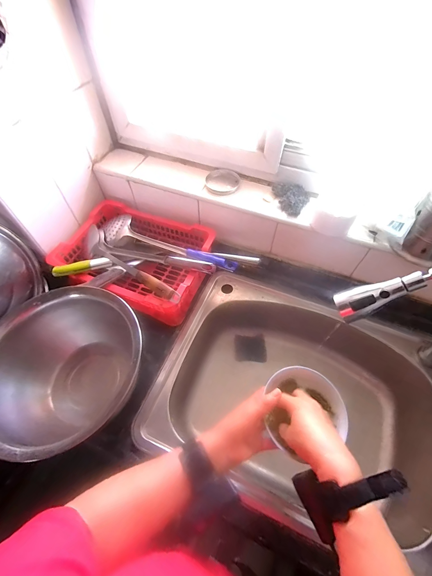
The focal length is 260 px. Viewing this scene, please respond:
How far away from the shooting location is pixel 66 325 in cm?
58.3

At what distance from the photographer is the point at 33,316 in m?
0.532

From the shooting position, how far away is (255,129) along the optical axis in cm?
59.3

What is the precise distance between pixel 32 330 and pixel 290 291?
1.987 feet

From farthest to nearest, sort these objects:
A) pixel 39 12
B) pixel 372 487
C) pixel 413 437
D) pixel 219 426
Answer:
1. pixel 413 437
2. pixel 39 12
3. pixel 219 426
4. pixel 372 487

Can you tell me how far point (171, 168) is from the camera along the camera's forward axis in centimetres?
68.4

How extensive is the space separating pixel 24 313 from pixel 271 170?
1.989 feet

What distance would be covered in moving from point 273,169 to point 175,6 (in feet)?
1.251

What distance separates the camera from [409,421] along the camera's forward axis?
0.652m

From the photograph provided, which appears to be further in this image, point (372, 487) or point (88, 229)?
point (88, 229)

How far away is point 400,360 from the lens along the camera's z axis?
0.698 metres

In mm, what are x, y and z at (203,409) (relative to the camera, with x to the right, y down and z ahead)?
(-34, 315, 683)

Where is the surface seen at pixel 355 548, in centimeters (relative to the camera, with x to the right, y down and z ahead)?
(14.0, 26.2, 26.3)

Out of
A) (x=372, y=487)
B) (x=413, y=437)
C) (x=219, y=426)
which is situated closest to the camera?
(x=372, y=487)

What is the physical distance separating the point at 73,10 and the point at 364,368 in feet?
3.587

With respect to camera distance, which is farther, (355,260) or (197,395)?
(197,395)

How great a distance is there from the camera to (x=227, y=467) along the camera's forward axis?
370 millimetres

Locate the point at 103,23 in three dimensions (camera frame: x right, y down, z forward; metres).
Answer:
(-0.240, -0.566, 0.561)

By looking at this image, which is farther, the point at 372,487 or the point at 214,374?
the point at 214,374

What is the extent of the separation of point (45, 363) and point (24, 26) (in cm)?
64.9

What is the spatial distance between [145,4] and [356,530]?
935 millimetres

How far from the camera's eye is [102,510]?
0.319 meters

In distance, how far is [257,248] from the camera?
69.7 centimetres
